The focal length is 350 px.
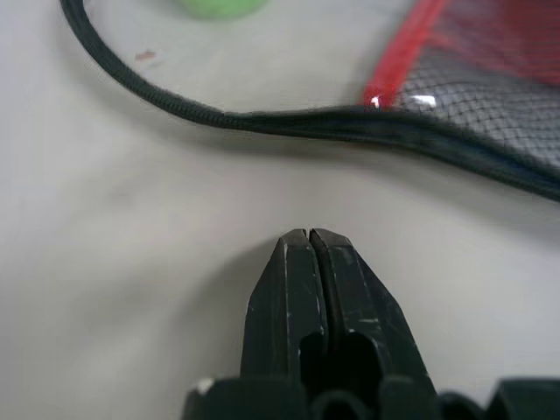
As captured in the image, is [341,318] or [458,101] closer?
[341,318]

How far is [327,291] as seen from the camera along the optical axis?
68mm

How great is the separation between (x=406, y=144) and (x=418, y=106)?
0.051 ft

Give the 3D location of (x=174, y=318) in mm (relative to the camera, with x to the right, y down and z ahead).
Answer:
(-29, 29, 93)

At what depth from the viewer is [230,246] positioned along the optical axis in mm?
102

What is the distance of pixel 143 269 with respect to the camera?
3.95 inches

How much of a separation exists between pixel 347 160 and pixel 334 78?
0.038 m

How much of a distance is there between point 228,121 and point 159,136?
24 millimetres

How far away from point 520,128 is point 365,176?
52 millimetres

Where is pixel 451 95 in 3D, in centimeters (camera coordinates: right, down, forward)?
(5.5, -3.8, 11.1)

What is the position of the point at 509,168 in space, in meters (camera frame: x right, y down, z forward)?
(0.069, -0.013, 0.102)

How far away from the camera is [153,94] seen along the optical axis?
0.122 m

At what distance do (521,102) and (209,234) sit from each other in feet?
0.371

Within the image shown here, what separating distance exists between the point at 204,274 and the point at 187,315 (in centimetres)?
1.2

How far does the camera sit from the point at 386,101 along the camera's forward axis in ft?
0.370

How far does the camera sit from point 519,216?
0.348ft

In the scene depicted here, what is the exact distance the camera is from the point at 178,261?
0.331ft

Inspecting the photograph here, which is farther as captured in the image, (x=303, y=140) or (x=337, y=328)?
(x=303, y=140)

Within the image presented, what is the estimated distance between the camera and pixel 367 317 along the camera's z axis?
0.206 ft

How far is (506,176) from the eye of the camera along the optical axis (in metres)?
0.104

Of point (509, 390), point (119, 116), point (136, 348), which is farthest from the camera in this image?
point (119, 116)

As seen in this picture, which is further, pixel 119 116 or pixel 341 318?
pixel 119 116

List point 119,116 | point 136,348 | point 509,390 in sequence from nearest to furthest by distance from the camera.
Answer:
point 509,390, point 136,348, point 119,116
